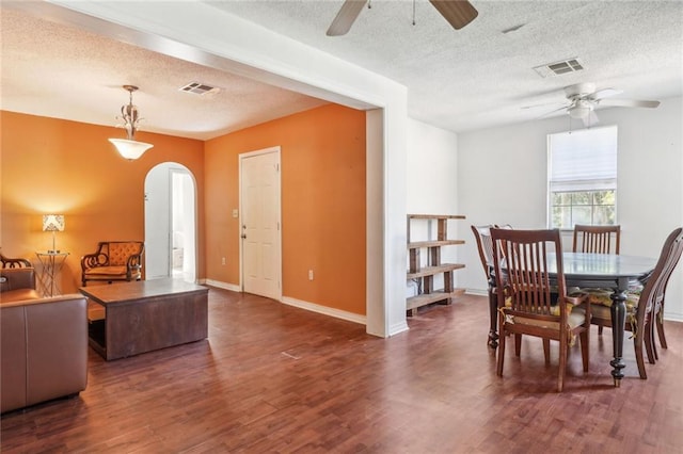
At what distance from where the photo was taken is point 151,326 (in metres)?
3.38

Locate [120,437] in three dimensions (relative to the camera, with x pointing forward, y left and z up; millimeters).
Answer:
(2057, 1184, -1126)

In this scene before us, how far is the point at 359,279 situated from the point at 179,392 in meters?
2.23

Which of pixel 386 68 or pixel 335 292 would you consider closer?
pixel 386 68

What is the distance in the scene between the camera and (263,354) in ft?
10.8

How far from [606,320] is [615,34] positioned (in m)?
2.13

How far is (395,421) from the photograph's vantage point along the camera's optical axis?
221cm

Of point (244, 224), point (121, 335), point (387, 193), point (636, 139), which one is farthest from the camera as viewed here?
point (244, 224)

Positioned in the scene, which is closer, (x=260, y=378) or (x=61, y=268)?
(x=260, y=378)

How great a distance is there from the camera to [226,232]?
6.43 m

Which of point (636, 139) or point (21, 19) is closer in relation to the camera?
point (21, 19)

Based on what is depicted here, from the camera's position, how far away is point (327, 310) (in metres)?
4.65

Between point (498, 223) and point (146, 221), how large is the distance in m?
5.94

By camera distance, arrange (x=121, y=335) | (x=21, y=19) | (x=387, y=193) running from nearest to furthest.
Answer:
(x=21, y=19) → (x=121, y=335) → (x=387, y=193)

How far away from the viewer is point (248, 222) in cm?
598

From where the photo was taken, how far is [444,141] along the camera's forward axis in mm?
5910

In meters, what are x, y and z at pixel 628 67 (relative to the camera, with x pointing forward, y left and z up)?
(3.50, -2.61, 1.45)

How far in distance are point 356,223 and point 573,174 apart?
3.05m

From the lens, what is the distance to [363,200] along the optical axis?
4273 millimetres

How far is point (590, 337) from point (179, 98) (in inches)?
199

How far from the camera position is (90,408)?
93.6 inches

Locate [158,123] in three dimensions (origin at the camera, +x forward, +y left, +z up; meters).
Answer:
(5.59, 2.66, 1.51)

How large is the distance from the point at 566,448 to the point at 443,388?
0.82 m
